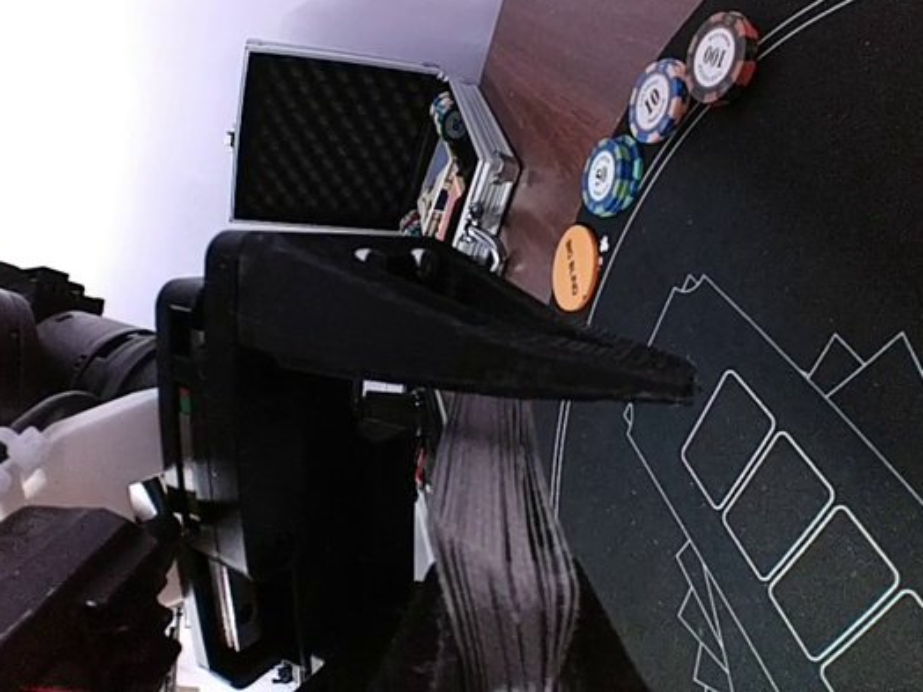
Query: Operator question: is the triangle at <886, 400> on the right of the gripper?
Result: yes
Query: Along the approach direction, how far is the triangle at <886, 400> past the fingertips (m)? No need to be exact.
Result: 0.05 m
